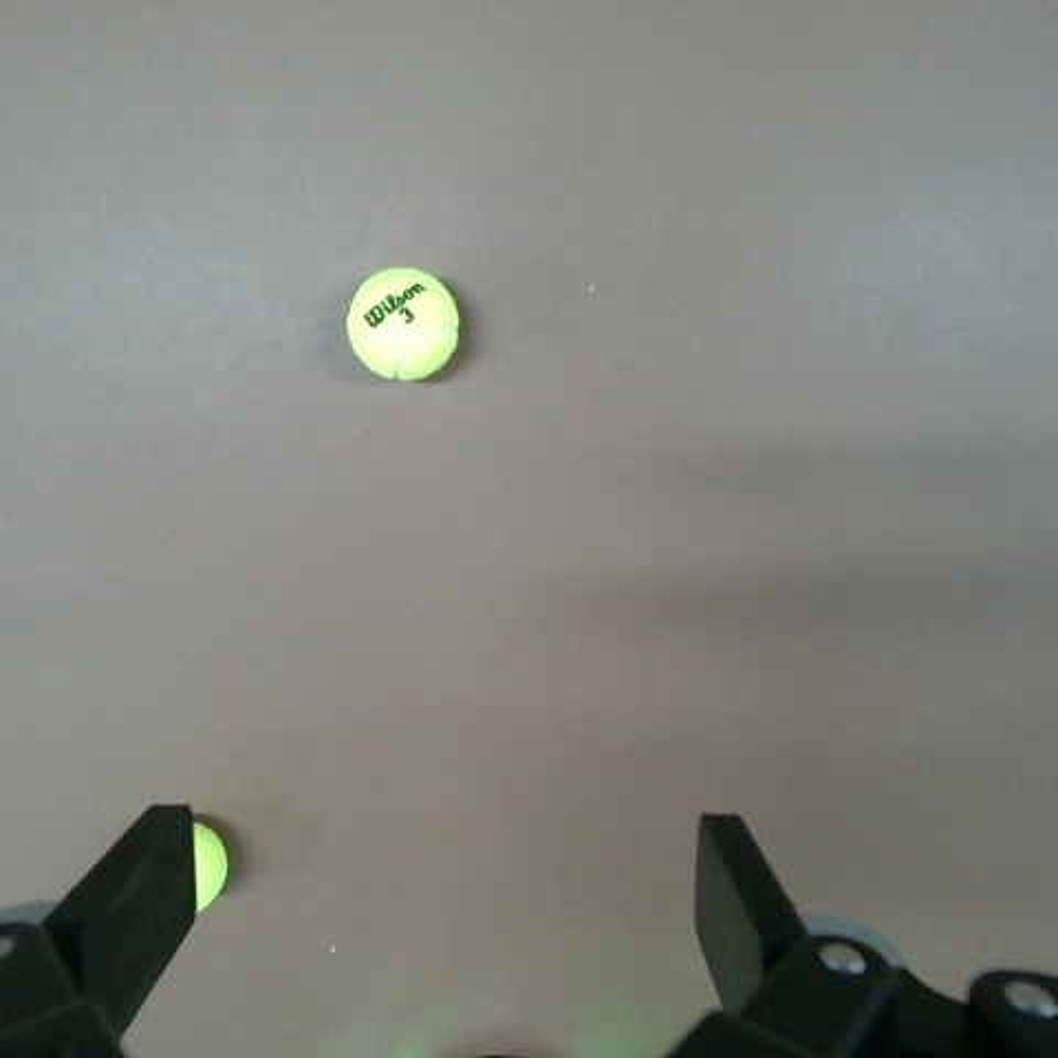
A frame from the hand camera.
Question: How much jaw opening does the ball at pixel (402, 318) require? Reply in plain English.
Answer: About 0.066 m, judging by the image.

